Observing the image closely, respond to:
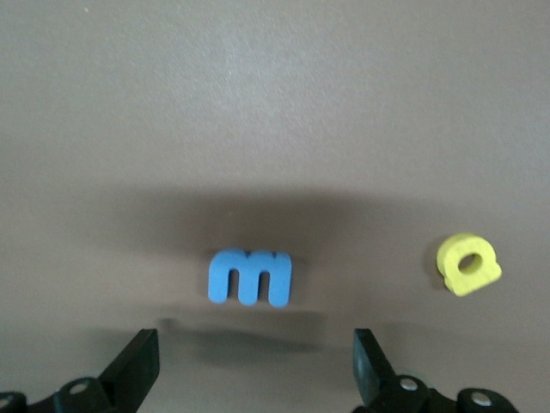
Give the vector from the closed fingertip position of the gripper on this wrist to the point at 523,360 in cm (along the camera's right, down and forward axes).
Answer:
(13.4, 1.3, 0.2)

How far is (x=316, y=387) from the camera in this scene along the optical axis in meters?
0.164

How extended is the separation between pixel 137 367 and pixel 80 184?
3.15 inches

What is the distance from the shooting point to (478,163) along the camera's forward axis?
0.148 meters

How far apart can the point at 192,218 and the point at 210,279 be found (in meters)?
0.028

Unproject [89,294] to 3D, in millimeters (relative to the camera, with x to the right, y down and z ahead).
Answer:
(-87, 39, 152)

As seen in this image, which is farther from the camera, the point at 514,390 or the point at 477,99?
the point at 514,390

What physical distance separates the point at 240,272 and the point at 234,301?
18 mm

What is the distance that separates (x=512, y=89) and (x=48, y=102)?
0.648ft

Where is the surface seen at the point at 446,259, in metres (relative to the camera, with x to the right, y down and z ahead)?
(0.076, 0.022, 0.149)

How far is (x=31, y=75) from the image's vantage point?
13.5 cm

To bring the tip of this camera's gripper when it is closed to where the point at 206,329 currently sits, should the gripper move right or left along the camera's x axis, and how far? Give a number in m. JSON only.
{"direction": "left", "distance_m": 0.023}

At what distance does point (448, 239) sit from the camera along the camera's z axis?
15.4 cm

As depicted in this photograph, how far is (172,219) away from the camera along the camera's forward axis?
148 millimetres

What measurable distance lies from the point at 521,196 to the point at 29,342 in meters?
0.238

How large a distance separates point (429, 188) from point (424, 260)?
1.33 inches

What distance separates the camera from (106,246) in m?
0.149

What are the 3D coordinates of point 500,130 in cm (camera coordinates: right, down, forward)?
(9.8, -3.5, 14.6)

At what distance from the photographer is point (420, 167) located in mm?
147

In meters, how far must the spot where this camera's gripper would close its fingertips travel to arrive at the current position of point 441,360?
0.093

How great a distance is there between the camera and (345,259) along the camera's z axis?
154 millimetres

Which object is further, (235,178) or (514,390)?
(514,390)

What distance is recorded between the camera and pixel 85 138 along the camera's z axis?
5.53 inches

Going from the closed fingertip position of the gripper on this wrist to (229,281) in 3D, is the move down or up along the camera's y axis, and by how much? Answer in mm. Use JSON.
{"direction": "up", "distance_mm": 29}
